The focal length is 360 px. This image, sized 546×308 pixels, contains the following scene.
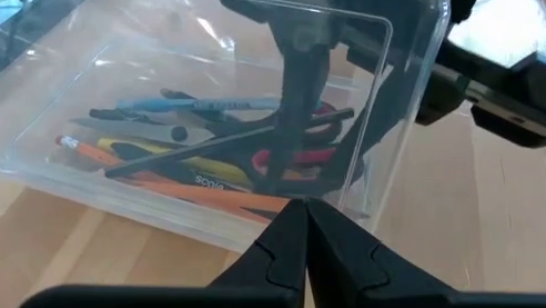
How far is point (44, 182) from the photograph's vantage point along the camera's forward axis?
0.697 feet

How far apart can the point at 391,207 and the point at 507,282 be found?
0.07 meters

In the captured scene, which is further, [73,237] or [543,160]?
[543,160]

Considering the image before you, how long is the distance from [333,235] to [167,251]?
0.478ft

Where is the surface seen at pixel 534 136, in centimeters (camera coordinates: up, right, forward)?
(0.8, 11.9, 16.6)

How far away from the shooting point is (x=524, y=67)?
5.59 inches

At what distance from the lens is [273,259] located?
0.222ft

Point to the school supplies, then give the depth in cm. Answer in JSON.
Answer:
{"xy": [191, 159], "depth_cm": 22.5}

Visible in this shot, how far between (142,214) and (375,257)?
0.16m

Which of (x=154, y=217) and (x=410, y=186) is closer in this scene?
(x=154, y=217)

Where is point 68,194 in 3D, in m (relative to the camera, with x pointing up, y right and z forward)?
(-0.024, -0.124, 0.212)

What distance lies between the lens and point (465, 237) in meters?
0.21

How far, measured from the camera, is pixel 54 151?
0.765 ft

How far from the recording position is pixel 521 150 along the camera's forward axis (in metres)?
0.26

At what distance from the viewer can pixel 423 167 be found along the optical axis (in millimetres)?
245

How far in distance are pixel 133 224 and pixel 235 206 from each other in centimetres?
6.1

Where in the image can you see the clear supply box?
(23, 148)

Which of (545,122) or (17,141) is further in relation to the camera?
(17,141)

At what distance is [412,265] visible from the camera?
0.216ft
